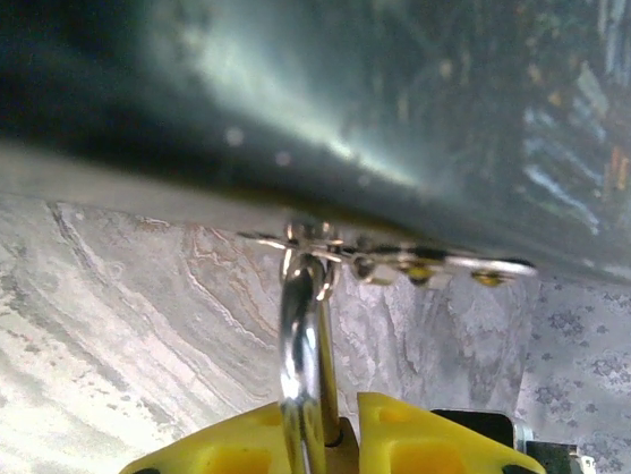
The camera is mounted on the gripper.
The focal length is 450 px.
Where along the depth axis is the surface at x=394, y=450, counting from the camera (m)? It's roughly 0.068 meters from the lens.
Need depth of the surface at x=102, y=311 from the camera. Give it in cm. Somewhere near 11.4 centimeters.
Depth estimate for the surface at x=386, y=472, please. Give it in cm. Depth: 6.1 centimeters.
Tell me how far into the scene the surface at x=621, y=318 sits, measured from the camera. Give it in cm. It's roughly 63.5 centimeters from the lens.
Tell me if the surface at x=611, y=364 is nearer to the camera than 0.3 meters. no
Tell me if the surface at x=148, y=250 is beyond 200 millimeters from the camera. no
